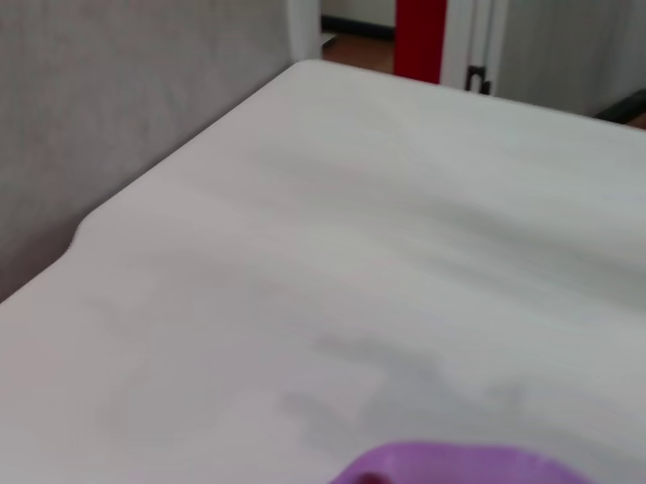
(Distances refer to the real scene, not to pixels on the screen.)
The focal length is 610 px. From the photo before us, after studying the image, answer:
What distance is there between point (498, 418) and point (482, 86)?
54.96 inches

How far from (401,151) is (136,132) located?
0.903 ft

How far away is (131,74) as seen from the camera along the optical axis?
1.955ft

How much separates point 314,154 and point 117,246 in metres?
0.228

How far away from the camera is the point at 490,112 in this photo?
0.712m

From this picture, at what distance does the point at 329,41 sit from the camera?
2.801 m

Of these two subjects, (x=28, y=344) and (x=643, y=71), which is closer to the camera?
(x=28, y=344)

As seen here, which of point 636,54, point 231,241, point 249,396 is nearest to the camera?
point 249,396

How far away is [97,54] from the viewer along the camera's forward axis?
0.554m

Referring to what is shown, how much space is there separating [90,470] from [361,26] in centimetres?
268.5

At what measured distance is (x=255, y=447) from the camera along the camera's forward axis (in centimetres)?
40.6

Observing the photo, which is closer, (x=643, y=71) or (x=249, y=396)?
(x=249, y=396)

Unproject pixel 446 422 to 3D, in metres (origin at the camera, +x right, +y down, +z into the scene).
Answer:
(0.087, 0.120, 0.414)

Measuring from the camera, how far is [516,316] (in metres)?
0.481

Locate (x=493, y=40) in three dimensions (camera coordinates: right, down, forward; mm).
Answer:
(446, -516, 1564)

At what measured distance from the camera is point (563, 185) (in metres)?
0.604

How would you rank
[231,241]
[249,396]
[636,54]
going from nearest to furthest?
[249,396], [231,241], [636,54]

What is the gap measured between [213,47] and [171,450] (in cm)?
45.4

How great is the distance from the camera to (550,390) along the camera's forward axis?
1.410 feet

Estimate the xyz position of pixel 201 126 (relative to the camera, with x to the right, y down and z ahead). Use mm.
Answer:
(-132, -136, 709)

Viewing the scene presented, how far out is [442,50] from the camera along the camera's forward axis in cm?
171.3

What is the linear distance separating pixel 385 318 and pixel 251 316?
106 millimetres

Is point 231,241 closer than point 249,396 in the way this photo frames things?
No
